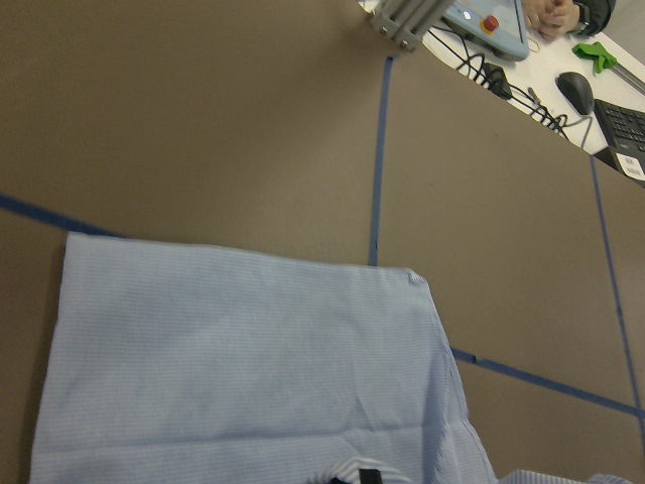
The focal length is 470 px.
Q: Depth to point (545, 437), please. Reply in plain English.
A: From the viewpoint of this photo, point (545, 437) is 47.8 cm away.
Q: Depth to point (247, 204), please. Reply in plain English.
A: From the viewpoint of this photo, point (247, 204) is 40.7 cm away.
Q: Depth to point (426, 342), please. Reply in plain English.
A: From the viewpoint of this photo, point (426, 342) is 43.2 cm away.
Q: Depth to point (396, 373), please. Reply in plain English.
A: From the viewpoint of this photo, point (396, 373) is 41.2 cm away.
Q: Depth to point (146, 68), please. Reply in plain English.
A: From the viewpoint of this photo, point (146, 68) is 40.9 cm away.
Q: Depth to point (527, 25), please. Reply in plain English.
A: From the viewpoint of this photo, point (527, 25) is 106.9 cm away.
